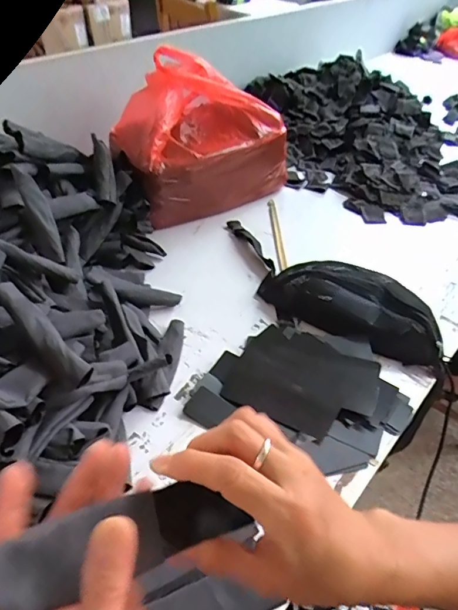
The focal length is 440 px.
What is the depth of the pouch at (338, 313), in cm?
71.0
